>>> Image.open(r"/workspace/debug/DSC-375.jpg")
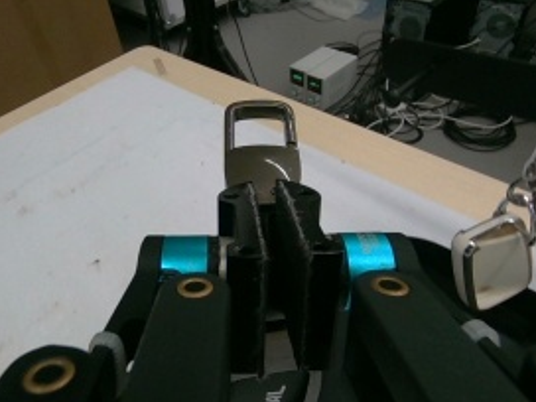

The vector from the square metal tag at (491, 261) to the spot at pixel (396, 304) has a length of twenty centimetres.
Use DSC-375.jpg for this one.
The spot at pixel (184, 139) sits forty-nine centimetres from the camera.
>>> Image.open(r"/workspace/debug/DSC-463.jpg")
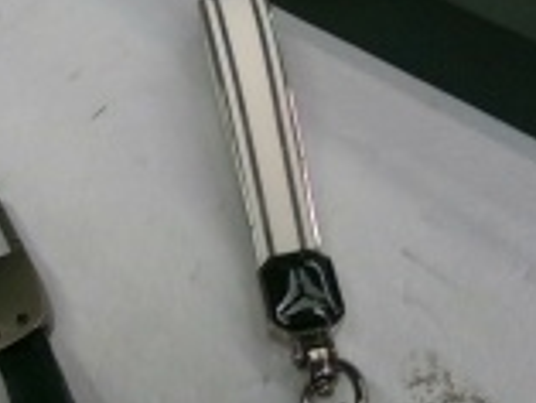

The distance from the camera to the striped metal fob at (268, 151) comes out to eighteen centimetres.
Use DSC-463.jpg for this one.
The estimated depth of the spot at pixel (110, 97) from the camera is nineteen centimetres.
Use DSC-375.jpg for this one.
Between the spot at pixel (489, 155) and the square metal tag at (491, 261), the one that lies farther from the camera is the spot at pixel (489, 155).
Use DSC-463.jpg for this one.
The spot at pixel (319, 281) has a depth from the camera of sixteen centimetres.
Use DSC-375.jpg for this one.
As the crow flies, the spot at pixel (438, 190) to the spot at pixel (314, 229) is thirty-eight centimetres.
